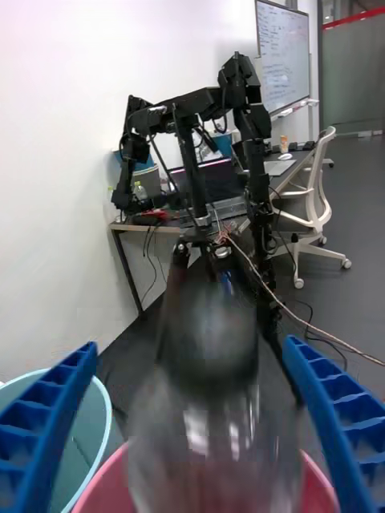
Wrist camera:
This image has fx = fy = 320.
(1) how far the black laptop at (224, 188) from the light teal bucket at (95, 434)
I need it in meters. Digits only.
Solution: 1.517
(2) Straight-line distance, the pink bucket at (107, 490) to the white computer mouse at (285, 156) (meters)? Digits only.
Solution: 2.397
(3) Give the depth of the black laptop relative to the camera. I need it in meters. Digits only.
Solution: 1.716
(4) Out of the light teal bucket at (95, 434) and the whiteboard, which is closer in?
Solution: light teal bucket
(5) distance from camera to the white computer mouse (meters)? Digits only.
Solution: 2.296
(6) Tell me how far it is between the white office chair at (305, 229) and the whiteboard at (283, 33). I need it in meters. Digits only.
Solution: 2.312
